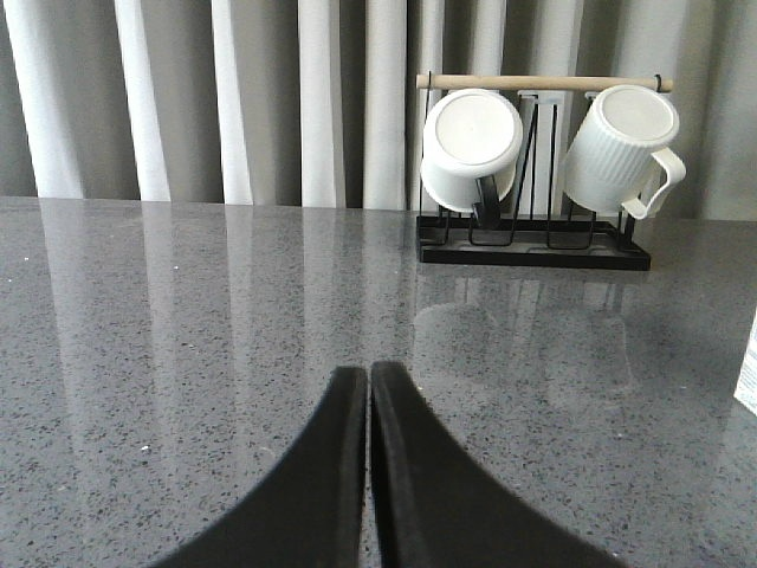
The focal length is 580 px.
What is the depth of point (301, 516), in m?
0.07
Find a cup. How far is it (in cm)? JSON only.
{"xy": [629, 127], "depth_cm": 50.0}
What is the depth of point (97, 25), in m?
0.74
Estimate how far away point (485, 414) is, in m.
0.33
